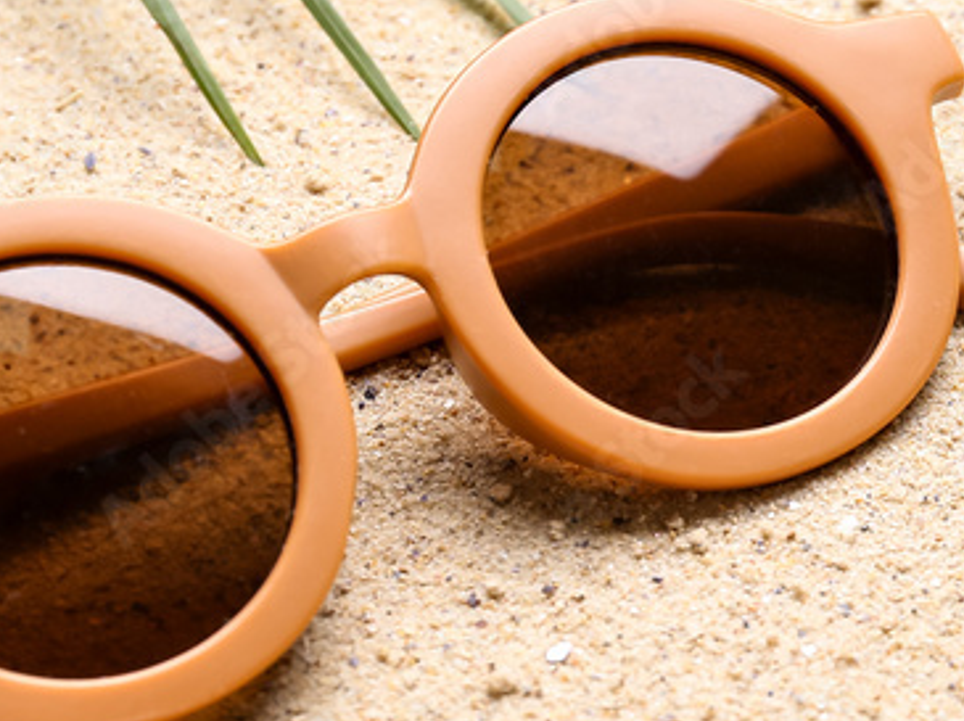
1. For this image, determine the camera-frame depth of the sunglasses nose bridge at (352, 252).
25.4 centimeters
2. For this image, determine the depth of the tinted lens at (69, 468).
25.2 centimeters
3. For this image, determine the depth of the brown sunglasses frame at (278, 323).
25.0 centimeters
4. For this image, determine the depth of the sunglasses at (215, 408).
25.2 centimeters
